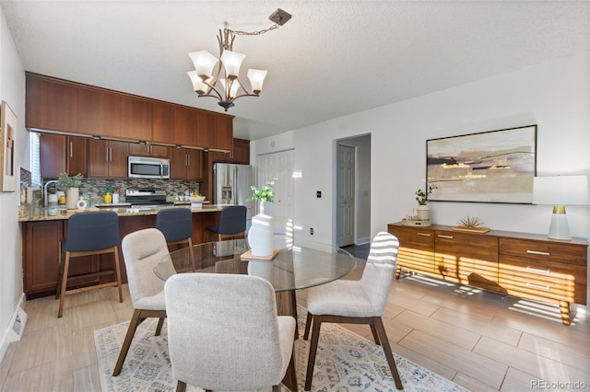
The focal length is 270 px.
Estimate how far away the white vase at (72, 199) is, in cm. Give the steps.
Opposite edges: (73, 187), (72, 209)
Actual size: about 27.4 cm
Size in the image = sqrt((73 - 72)^2 + (209 - 187)^2) = 22 px
Distance = focal length * actual size / size in the image = 270 * 27.4 / 22 = 336.3 cm
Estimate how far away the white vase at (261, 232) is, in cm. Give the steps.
Opposite edges: (259, 213), (261, 256)
Actual size: about 31.0 cm
Size in the image = sqrt((261 - 259)^2 + (256 - 213)^2) = 43 px
Distance = focal length * actual size / size in the image = 270 * 31.0 / 43 = 194.7 cm
